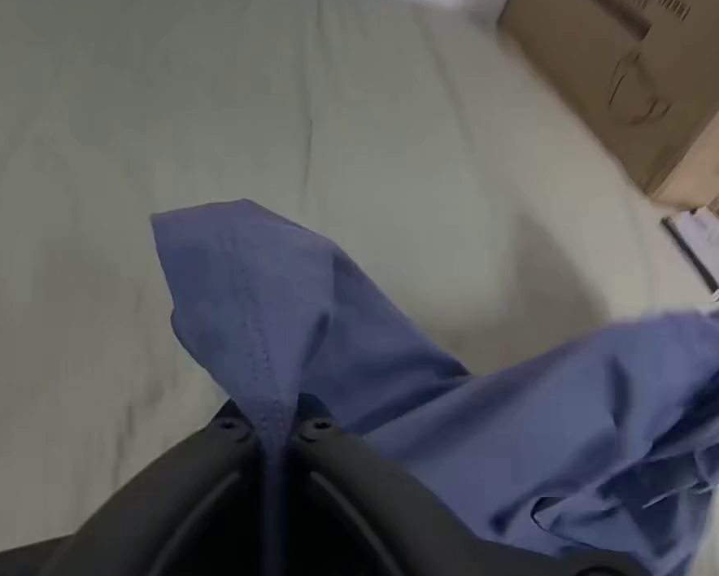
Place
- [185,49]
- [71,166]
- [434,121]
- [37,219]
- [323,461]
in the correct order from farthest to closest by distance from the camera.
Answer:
1. [434,121]
2. [185,49]
3. [71,166]
4. [37,219]
5. [323,461]

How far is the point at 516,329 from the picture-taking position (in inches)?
16.52

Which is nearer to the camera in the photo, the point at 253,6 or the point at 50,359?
the point at 50,359

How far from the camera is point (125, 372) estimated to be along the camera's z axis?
0.273 m

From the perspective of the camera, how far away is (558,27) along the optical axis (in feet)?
2.720

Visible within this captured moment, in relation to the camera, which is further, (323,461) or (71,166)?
(71,166)

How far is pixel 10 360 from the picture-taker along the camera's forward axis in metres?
0.242

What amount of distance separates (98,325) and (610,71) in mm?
902

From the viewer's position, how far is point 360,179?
455mm

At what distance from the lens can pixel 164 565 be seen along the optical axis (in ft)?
0.186

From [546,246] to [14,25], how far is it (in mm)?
721

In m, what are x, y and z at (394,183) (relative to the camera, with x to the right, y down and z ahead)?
(0.037, -0.107, 0.470)

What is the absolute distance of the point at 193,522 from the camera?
0.222ft

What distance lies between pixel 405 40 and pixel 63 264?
659mm

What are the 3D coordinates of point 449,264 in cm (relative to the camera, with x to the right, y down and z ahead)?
(8.5, -2.0, 43.4)

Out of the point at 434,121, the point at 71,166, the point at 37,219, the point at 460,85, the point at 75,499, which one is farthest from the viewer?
the point at 460,85

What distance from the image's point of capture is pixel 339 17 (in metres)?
0.678

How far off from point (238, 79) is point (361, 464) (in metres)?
0.503

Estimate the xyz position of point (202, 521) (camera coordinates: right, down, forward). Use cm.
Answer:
(-2.4, 4.0, 6.9)

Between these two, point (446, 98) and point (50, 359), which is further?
point (446, 98)

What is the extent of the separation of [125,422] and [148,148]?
25.1cm

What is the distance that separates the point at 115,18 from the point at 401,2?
0.598 m

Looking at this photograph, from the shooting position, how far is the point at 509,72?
79.8cm
